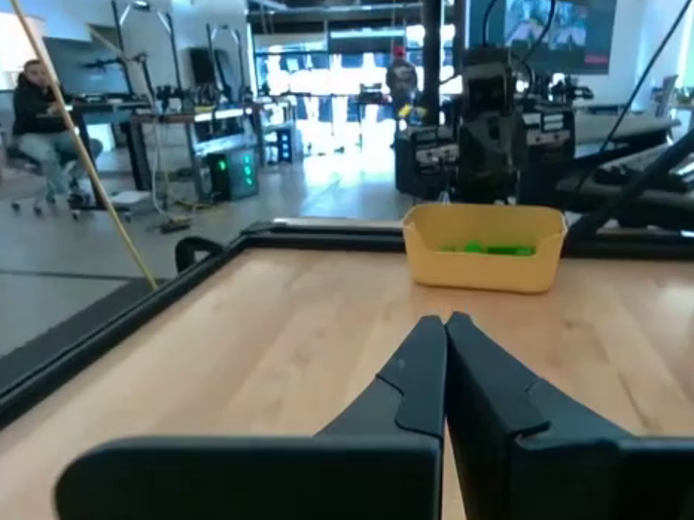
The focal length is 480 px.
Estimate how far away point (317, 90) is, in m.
4.932
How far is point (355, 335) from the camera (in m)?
0.510
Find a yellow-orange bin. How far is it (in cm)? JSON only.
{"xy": [441, 225], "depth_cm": 70.4}
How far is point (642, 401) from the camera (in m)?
0.396
